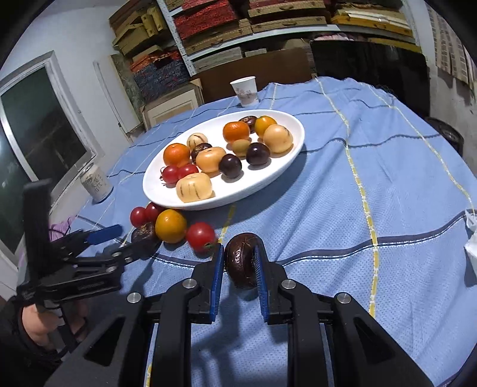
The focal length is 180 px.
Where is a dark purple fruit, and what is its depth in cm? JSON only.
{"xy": [257, 152], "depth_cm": 22.6}
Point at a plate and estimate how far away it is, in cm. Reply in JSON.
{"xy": [234, 191], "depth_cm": 17.3}
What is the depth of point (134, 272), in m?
0.185
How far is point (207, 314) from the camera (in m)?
0.064
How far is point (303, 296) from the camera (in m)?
0.069
